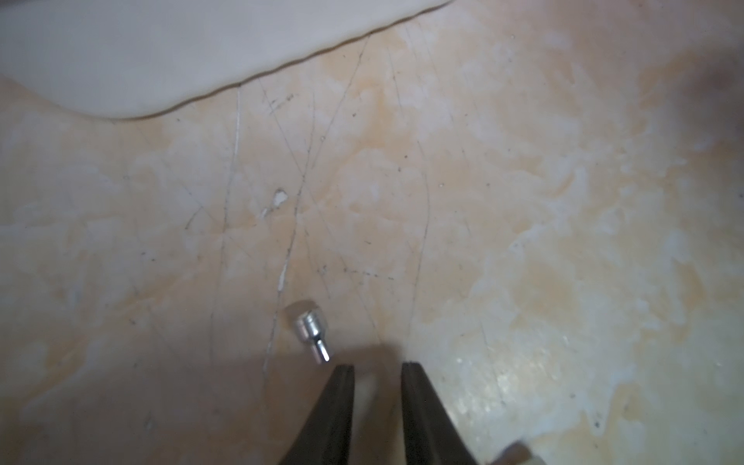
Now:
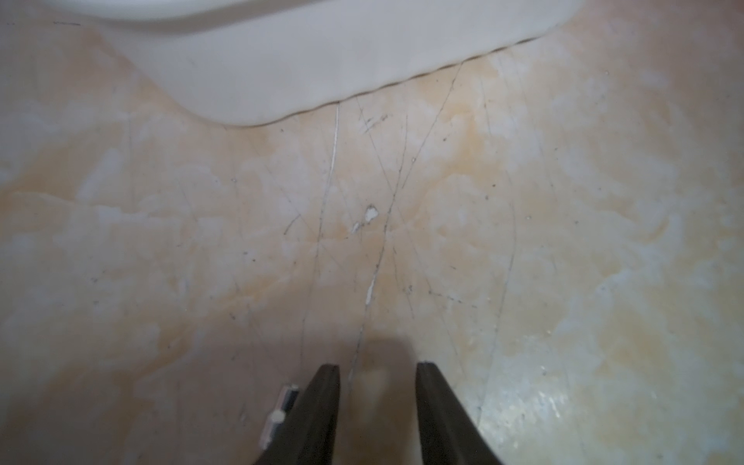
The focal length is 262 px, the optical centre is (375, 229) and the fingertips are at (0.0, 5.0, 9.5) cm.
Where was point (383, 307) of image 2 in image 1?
[296, 291]
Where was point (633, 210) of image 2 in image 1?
[541, 167]
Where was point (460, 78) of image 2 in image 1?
[367, 51]
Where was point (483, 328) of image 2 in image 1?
[400, 299]
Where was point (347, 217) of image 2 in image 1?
[255, 204]
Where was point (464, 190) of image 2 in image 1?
[376, 164]
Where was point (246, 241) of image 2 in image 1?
[143, 241]
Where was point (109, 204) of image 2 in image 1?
out of view
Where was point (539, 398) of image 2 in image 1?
[458, 358]
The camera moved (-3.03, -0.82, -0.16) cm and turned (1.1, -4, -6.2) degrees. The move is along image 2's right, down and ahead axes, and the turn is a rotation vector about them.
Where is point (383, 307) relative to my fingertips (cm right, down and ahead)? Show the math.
Match in image 1: (296, 291)
Lens distortion: small
Without the rotation = (296, 291) rotated by (-1.1, 4, 6.2) degrees = (309, 287)
Disparity in x = 309 - 383 = -74 px
Pixels from centre = 309 - 375 = -66 px
Depth = (focal length * move right - pixels from centre * move ahead) / disparity = (262 * (-3.03) - (-66) * (-0.16)) / (-74) = (-793.86 - 10.56) / (-74) = -804.42 / (-74) = 10.9 cm
Right of the camera ~ 0.3 cm
Down from the camera ~ 3.0 cm
From the fingertips = (right, down, depth) - fingertips = (0.3, 3.0, 10.9) - (0.0, 5.0, 9.5) = (0.3, -2.0, 1.4) cm
If I closed now, would that point be between the fingertips? no
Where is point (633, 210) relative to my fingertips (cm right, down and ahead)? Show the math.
Match in image 1: (541, 167)
Lens distortion: small
Without the rotation = (541, 167) rotated by (-1.1, 4, 6.2) degrees = (573, 189)
Disparity in x = 573 - 633 = -60 px
Pixels from centre = 573 - 375 = 198 px
Depth = (focal length * move right - pixels from centre * move ahead) / disparity = (262 * (-3.03) - 198 * (-0.16)) / (-60) = (-793.86 - (-31.68)) / (-60) = -762.18 / (-60) = 12.7 cm
Right of the camera = (x - centre x) * depth / focal length = (633 - 375) * 12.7 / 262 = 12.5 cm
Down from the camera = (y - centre y) * depth / focal length = (210 - 229) * 12.7 / 262 = -0.9 cm
From the fingertips = (right, down, depth) - fingertips = (12.5, -0.9, 12.7) - (0.0, 5.0, 9.5) = (12.5, -5.9, 3.2) cm
If I closed now, would that point be between the fingertips? no
